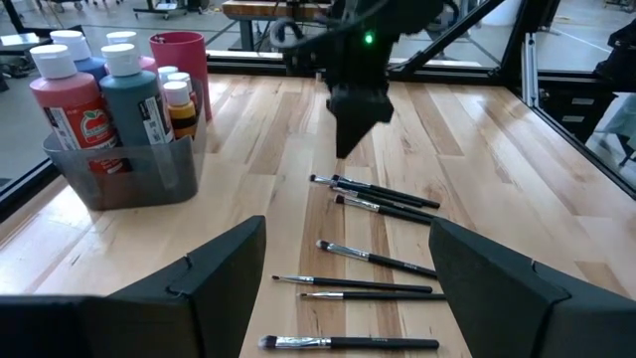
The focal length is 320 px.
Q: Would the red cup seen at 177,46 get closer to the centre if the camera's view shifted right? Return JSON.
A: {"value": "no"}
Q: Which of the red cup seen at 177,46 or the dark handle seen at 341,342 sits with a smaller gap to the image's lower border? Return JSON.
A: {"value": "the dark handle"}
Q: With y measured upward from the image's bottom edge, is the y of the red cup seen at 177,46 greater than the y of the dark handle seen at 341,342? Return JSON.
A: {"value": "yes"}
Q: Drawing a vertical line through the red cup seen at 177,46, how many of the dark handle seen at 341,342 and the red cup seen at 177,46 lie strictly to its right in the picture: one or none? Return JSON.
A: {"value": "one"}
